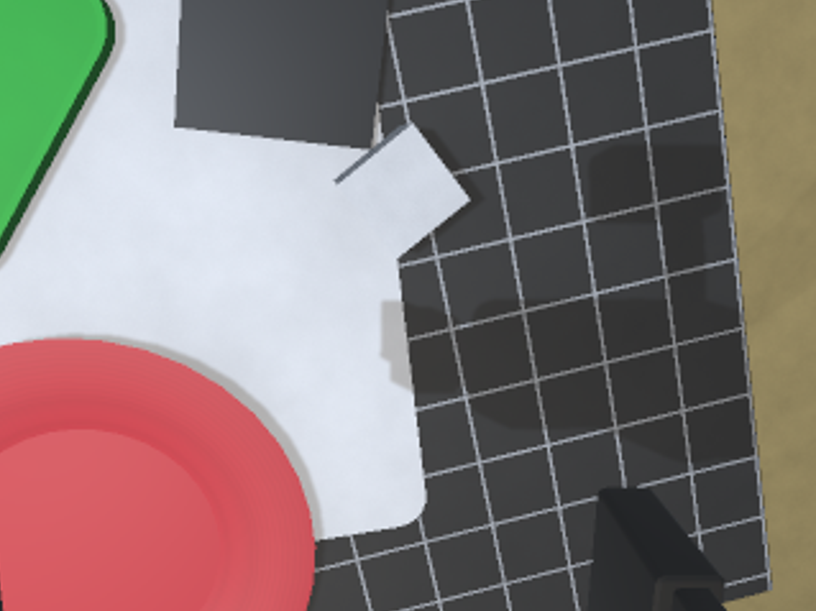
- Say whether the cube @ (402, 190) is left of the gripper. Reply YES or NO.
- NO.
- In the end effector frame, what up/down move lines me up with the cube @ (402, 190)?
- Up by 1.6 in.
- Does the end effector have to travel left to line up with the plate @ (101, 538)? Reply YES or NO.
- YES.
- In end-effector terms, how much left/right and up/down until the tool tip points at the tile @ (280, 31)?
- Left by 1.1 in, up by 4.4 in.
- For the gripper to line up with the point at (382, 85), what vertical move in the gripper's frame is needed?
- Up by 3.5 in.
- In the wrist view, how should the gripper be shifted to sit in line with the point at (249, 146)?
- Left by 1.8 in, up by 2.3 in.
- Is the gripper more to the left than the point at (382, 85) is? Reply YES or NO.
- YES.
